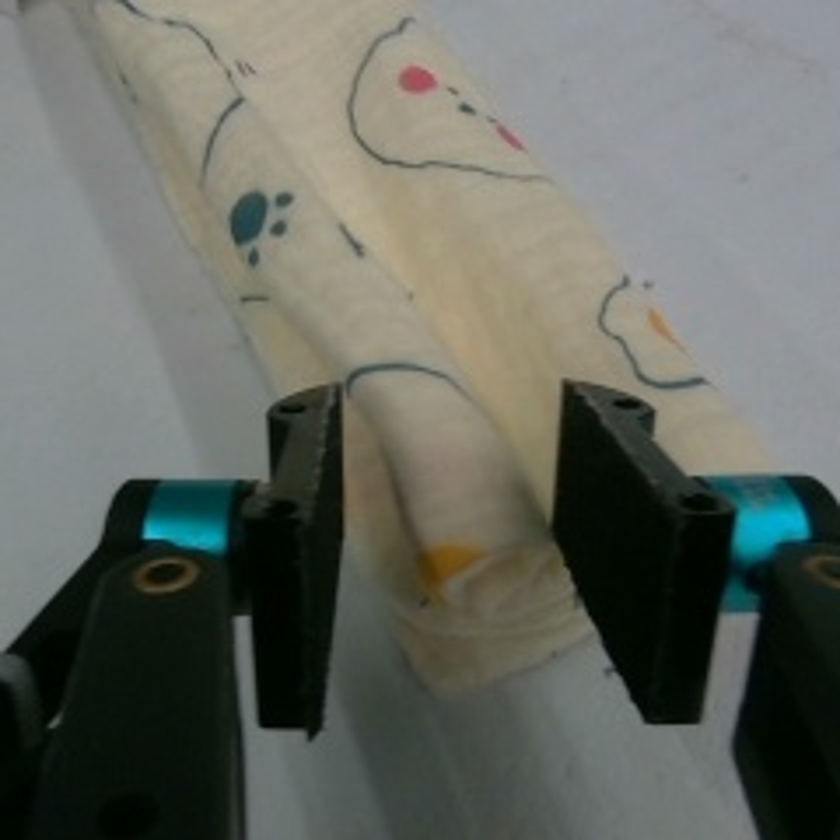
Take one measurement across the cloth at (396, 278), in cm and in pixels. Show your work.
Physical span ≈ 6.6 cm
Endpoints: (260, 356), (556, 189)
Span in pixels = √((556 - 260)² + (356 - 189)²) = 340 px
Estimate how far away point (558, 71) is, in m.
0.183
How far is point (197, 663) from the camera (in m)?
0.056
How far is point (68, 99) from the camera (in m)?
0.208
